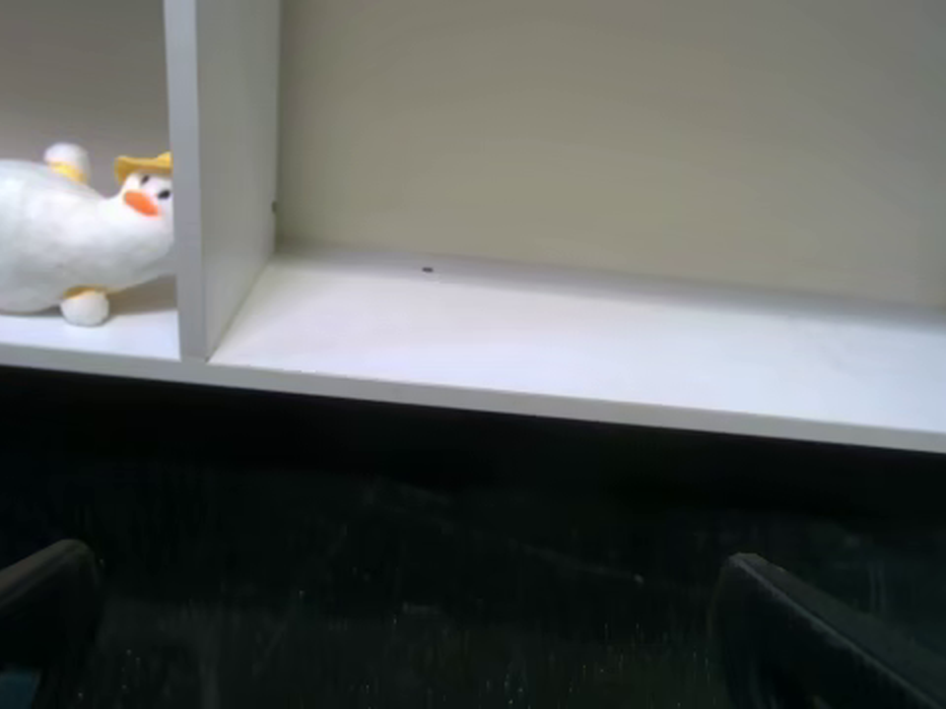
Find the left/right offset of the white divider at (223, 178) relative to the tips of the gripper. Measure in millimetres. 90mm left
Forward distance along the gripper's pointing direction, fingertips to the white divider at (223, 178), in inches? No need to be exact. ~9in
